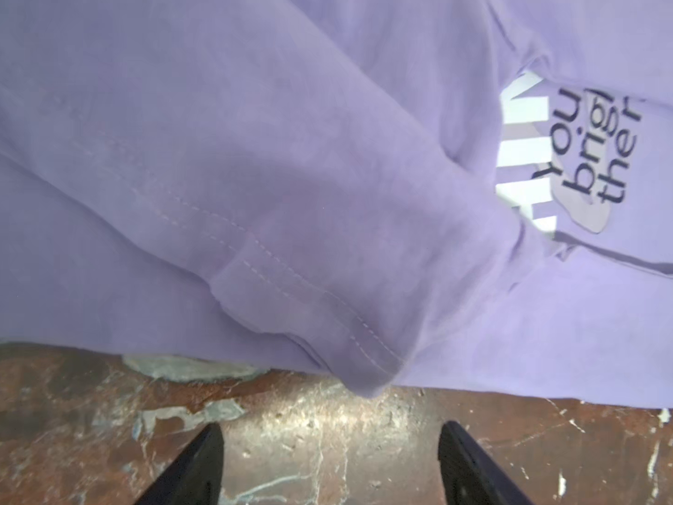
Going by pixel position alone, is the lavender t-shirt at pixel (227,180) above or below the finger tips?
above
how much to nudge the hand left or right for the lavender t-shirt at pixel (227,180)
left 3.0 cm
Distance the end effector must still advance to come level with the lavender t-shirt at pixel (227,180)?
3.1 cm
